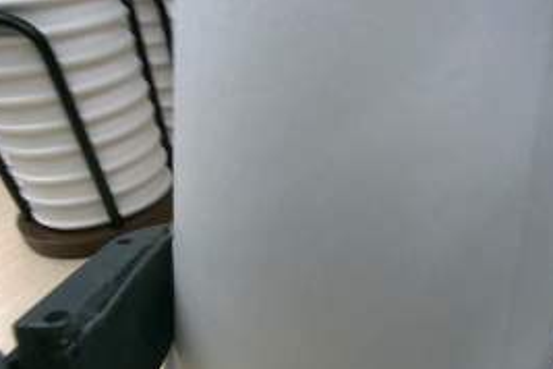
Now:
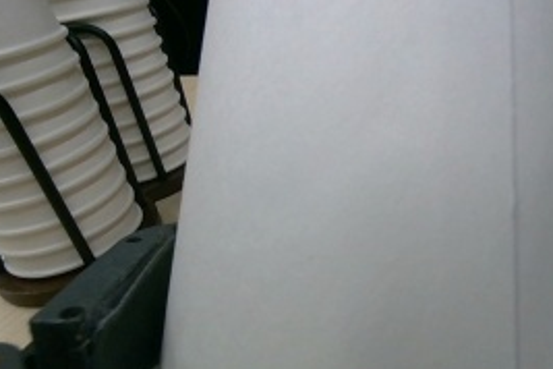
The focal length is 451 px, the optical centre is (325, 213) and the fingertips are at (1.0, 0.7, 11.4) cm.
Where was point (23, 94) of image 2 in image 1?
[68, 40]
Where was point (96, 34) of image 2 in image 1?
out of view
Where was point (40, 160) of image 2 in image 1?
[78, 110]
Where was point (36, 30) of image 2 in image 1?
out of view
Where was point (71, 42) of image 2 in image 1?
out of view
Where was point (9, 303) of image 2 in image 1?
[33, 251]
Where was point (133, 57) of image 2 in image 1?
[180, 18]
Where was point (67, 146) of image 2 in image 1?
[105, 98]
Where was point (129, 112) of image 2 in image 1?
[169, 75]
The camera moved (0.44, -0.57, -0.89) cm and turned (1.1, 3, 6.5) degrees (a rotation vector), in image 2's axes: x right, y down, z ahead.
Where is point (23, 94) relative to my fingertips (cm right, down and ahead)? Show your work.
Match in image 1: (68, 40)
Lens distortion: small
Corrected for the turn = (68, 40) rotated by (-1.1, -3, -6.5) degrees = (19, 77)
Parallax in y = 77 - 94 = -17 px
Pixels from centre = 77 - 213 = -136 px
Depth = (focal length * move down - pixels from centre * move ahead) / parallax = (451 * (-0.57) - (-136) * (-0.89)) / (-17) = (-257.07 - 121.04) / (-17) = -378.11 / (-17) = 22.2 cm
Right of the camera = (x - centre x) * depth / focal length = (23 - 325) * 22.2 / 451 = -14.9 cm
Down from the camera = (y - centre y) * depth / focal length = (94 - 213) * 22.2 / 451 = -5.9 cm
Offset = (right, down, depth) - fingertips = (-14.9, -5.9, 22.2) - (1.0, 0.7, 11.4) = (-15.9, -6.6, 10.8) cm
Is that point where the fingertips would close? no
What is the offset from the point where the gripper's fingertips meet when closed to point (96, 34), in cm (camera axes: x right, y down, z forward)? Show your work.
Match in image 1: out of view, so can't triangulate
Estimated depth ≈ 27.5 cm
Right of the camera ≈ -14.1 cm
Down from the camera ≈ -11.1 cm
Offset = (right, down, depth) - fingertips = (-14.1, -11.1, 27.5) - (1.0, 0.7, 11.4) = (-15.1, -11.8, 16.1) cm
Is that point where the fingertips would close? no
